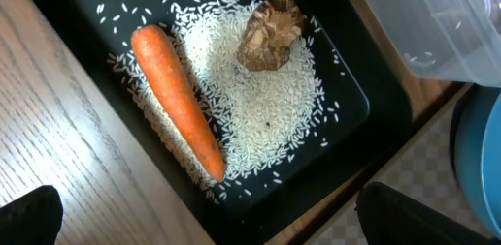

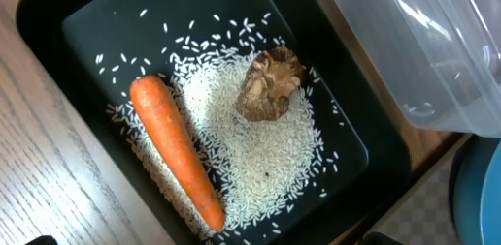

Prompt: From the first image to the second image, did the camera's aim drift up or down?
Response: up

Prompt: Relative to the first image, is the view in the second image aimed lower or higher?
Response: higher

